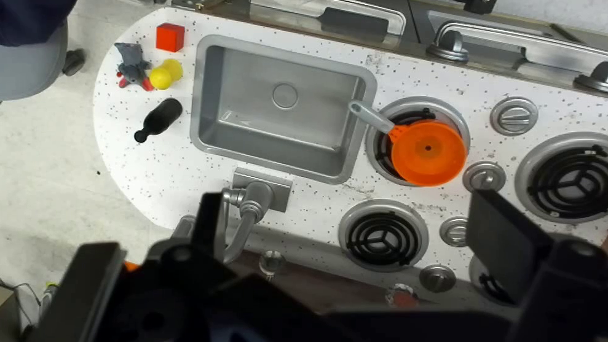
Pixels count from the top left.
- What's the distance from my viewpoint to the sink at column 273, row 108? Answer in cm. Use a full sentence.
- From the viewpoint of this photo, the sink at column 273, row 108 is 70.9 cm away.
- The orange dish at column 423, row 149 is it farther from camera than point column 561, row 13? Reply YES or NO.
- NO
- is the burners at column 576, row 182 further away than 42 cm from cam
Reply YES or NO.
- YES
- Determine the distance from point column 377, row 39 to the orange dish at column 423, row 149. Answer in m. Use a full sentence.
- The estimated distance from the orange dish at column 423, row 149 to point column 377, row 39 is 0.166 m.
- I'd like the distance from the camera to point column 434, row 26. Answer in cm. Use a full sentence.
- The range from the camera to point column 434, row 26 is 76.9 cm.
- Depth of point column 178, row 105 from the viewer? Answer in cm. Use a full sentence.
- Point column 178, row 105 has a depth from the camera of 64.8 cm.
